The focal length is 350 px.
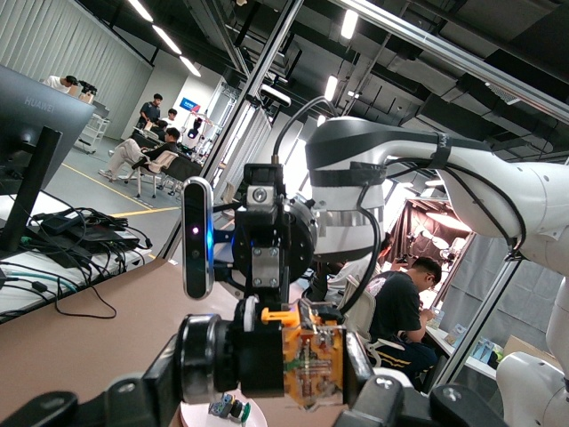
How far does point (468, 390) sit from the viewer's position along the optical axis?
4.12 inches

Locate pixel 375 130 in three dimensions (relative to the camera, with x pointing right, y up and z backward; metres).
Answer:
(0.106, 0.105, -0.415)

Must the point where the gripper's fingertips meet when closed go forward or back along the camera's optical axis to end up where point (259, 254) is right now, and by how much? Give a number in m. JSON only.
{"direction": "forward", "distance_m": 0.083}

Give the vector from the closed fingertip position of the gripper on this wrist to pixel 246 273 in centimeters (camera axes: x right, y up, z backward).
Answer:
(-2.2, 1.8, -10.7)

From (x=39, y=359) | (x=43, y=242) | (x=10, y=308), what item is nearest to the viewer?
(x=39, y=359)

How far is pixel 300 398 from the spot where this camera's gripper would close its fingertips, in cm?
3.3

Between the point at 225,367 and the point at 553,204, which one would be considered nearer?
the point at 225,367

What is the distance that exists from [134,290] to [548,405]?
102.6cm

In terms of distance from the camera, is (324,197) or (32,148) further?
(32,148)

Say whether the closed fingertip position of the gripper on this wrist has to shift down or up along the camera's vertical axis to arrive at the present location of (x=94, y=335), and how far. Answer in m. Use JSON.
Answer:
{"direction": "down", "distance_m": 0.195}

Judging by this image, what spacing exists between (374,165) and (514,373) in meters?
0.66

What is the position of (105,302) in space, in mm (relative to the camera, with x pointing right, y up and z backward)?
(-466, -219, -877)

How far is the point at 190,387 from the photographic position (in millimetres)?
131

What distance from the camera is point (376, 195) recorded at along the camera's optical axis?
42.0cm

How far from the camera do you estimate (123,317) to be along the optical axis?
0.86 meters

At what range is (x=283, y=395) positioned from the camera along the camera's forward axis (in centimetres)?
13.9

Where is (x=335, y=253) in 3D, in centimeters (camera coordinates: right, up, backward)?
(6.0, -4.4, -42.8)

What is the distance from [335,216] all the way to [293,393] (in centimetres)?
30.0

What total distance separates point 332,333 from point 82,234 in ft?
3.74

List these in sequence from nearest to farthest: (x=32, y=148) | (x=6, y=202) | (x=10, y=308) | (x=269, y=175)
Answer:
(x=269, y=175), (x=10, y=308), (x=32, y=148), (x=6, y=202)

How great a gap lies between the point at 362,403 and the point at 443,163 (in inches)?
16.15

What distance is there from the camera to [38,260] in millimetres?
911

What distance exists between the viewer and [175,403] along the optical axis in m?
0.14

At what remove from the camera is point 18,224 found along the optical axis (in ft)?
2.87

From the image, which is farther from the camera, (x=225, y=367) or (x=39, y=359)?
(x=39, y=359)

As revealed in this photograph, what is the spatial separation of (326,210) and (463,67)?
3.721 feet

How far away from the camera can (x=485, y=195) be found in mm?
456
